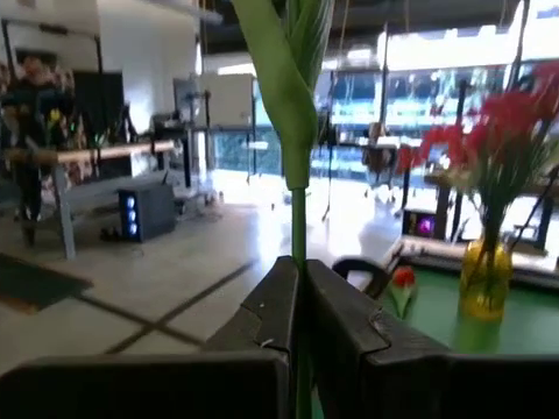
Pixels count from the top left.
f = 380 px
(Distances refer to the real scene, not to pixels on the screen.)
<question>How far is it from the spot at pixel (216, 240) over to the spot at pixel (454, 255)? No need to be exact. Tell me briefly.</question>
<answer>Estimated: 2.9 m.</answer>
<question>Depth to the spot at pixel (216, 240), please. No need to be exact. Tell me briefly.</question>
<answer>Approximately 3.5 m.</answer>
<question>distance from camera to the spot at pixel (91, 71)? No need to be exact. Tell me briefly.</question>
<answer>Somewhere near 3.9 m.</answer>
<question>What depth would a depth sensor at the camera report for the spot at pixel (454, 255)? No need to be exact. Tell me briefly.</question>
<answer>Maybe 0.8 m.</answer>
<question>Can you tell me whether the spot at pixel (216, 167) or the spot at pixel (332, 204) is closer to the camera? Tell me briefly.</question>
<answer>The spot at pixel (332, 204).</answer>
<question>what depth is the spot at pixel (388, 19) at
No need to be exact. Tell me briefly.</question>
<answer>Close to 4.2 m.</answer>
